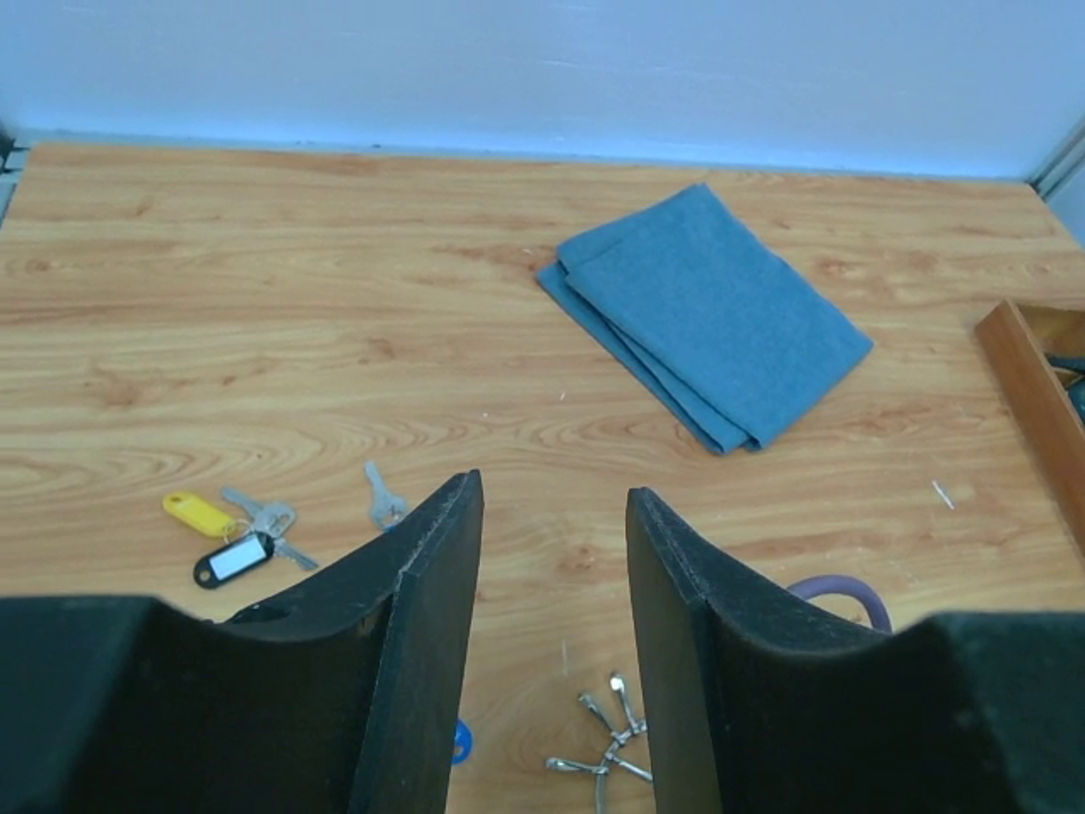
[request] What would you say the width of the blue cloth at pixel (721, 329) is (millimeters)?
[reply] 242 mm
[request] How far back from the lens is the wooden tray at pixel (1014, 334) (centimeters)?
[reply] 61.2 cm
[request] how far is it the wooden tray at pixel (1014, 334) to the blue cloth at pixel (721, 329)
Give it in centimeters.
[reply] 28.7 cm
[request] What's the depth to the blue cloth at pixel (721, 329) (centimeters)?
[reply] 57.7 cm
